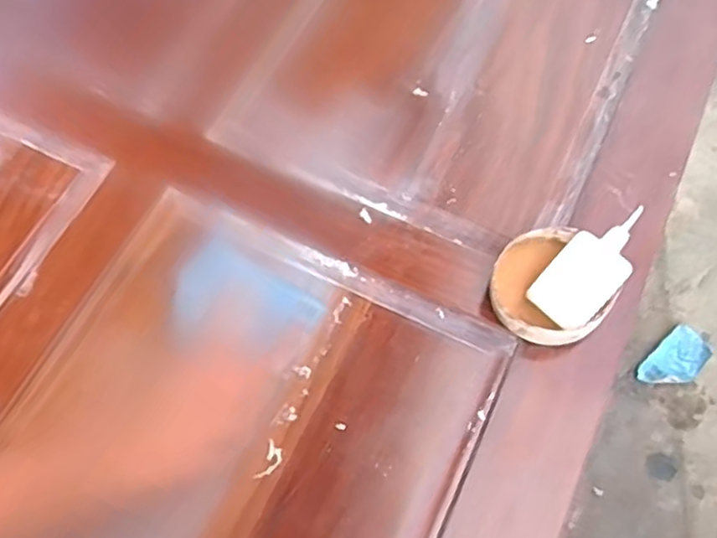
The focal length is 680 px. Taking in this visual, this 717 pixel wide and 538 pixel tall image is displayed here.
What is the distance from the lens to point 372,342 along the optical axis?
558mm

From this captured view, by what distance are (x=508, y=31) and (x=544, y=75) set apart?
0.065 meters

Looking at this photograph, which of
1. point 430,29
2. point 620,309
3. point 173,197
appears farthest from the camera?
point 430,29

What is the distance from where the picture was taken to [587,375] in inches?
21.41

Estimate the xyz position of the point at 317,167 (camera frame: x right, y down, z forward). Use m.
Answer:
(-0.039, -0.096, 0.636)

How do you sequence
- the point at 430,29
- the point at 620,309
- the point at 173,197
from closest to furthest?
1. the point at 620,309
2. the point at 173,197
3. the point at 430,29

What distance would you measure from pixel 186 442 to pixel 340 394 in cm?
12.4

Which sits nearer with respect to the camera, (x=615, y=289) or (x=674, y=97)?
(x=615, y=289)

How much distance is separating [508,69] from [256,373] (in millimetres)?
397

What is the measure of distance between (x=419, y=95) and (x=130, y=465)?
430mm

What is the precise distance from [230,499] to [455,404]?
18.6 cm

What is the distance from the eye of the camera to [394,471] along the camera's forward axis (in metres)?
0.513

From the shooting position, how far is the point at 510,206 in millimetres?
616

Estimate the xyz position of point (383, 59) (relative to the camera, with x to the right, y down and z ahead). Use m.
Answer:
(0.025, -0.216, 0.697)

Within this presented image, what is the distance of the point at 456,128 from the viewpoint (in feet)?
2.148

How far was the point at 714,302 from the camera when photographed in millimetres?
1077

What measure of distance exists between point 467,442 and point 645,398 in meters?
0.592

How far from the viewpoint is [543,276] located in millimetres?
561

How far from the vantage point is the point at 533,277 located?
567 millimetres

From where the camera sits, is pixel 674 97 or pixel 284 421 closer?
pixel 284 421

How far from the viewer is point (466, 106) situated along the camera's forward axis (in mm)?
666

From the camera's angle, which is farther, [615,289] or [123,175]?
[123,175]

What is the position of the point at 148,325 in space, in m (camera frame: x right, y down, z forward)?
(-0.176, 0.047, 0.568)
